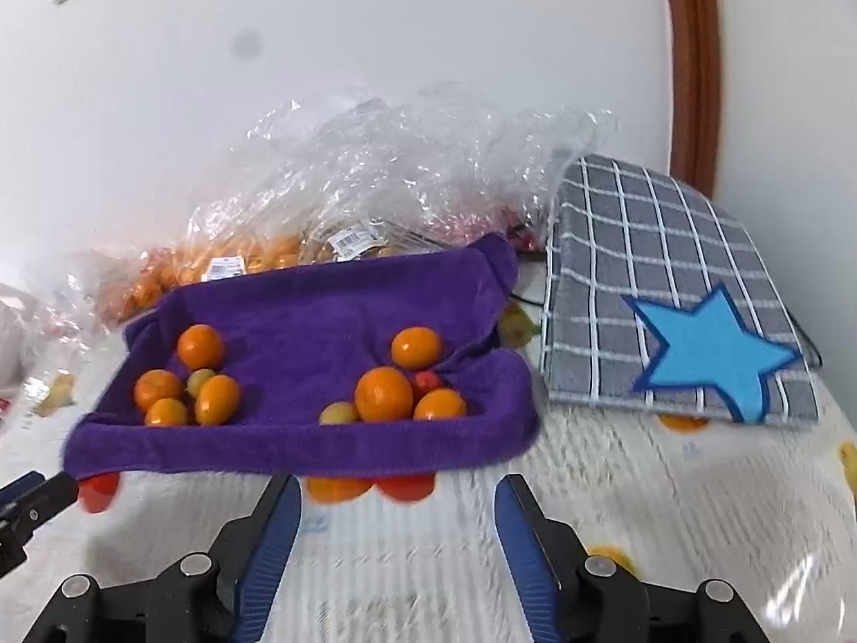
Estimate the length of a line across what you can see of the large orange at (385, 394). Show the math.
Actual size ~ 3.7 cm
Opposite edges: (355, 394), (412, 394)
Size in the image = 412 - 355 = 57 px
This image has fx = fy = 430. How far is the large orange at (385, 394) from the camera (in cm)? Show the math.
Distance = focal length * actual size / size in the image = 430 * 3.7 / 57 = 27.9 cm
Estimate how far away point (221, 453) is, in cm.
26.4
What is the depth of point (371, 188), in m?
0.439
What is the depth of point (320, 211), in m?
0.459
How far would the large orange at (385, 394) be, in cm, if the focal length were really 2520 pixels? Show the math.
Distance = focal length * actual size / size in the image = 2520 * 3.7 / 57 = 163.6 cm
